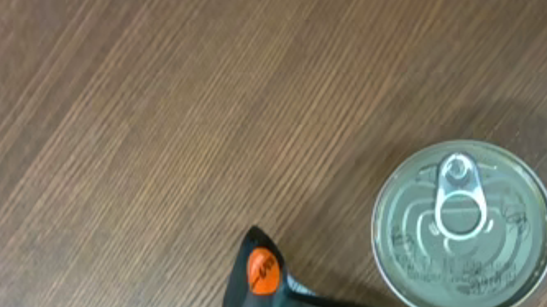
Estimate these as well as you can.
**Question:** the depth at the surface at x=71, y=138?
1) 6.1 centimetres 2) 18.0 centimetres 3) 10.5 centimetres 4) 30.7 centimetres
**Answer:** 4) 30.7 centimetres

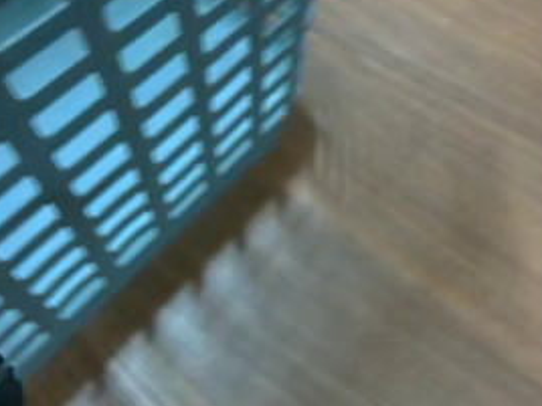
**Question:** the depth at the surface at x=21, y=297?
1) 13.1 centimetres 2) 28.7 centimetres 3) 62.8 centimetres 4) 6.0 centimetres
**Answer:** 2) 28.7 centimetres

